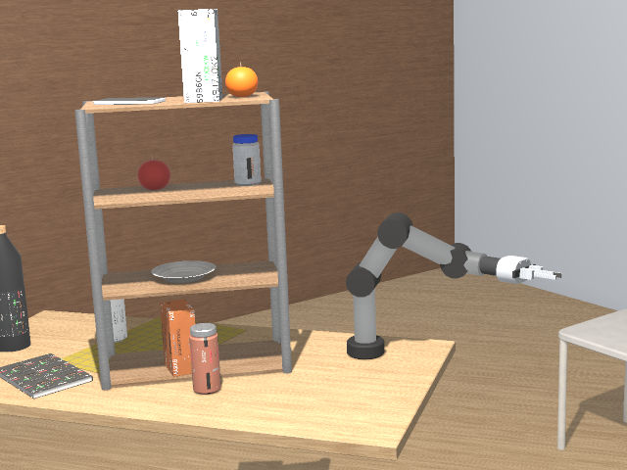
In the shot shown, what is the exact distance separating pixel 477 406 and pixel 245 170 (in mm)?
2162

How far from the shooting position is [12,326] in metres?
2.364

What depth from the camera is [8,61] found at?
4.312m

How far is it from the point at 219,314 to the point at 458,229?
5.666 ft

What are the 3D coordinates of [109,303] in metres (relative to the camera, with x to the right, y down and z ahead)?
(-0.485, 0.162, 2.270)

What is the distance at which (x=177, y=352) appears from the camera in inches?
84.15

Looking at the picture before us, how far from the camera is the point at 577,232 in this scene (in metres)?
5.240

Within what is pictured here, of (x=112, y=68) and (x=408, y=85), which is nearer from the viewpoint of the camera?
(x=112, y=68)

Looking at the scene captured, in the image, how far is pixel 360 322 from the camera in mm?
2227

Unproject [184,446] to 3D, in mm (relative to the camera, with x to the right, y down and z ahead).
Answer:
(-499, 822, 3701)

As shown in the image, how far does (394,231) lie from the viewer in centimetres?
214.1

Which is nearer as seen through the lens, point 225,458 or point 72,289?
point 225,458

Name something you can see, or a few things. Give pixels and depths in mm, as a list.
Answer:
- book (43, 375): 2175 mm

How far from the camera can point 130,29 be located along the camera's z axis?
4616 mm

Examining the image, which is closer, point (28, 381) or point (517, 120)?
point (28, 381)

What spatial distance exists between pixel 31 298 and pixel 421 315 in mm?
2018

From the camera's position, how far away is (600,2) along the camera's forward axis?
4871 mm

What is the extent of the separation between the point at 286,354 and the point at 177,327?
0.251 m
